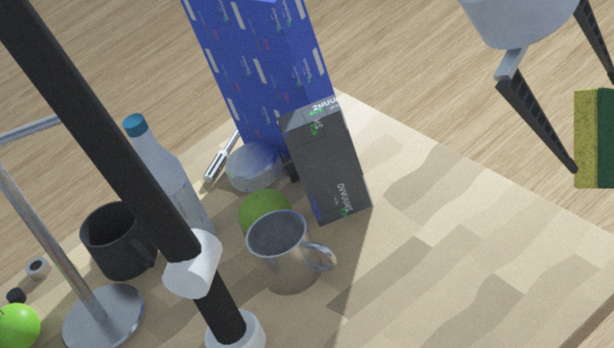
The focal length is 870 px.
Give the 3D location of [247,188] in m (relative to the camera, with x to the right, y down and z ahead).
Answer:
(-0.090, 0.022, 1.321)

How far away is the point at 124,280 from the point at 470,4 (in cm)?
77.9

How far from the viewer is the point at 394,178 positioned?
126.6cm

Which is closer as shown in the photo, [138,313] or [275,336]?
[275,336]

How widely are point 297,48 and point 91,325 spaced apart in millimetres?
473

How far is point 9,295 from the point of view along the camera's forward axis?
1294 millimetres

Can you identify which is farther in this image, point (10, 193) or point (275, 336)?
point (275, 336)

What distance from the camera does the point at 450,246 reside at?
3.752ft

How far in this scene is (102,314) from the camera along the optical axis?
119.9 centimetres

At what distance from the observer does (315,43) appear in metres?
1.202

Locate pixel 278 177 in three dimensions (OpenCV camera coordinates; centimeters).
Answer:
(-4.3, 0.5, 131.9)

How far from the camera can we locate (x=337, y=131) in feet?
3.741

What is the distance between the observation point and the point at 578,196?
2.345 m

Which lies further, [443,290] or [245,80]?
[245,80]

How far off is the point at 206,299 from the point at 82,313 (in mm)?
286

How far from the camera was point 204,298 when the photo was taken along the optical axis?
1024 mm

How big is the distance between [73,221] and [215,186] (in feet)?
5.398

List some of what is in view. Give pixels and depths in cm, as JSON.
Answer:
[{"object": "nut", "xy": [38, 269], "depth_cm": 131.8}, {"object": "can", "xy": [253, 166], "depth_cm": 131.9}, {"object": "sponge", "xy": [604, 139], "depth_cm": 73.5}, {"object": "box", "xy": [257, 51], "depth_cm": 120.9}]
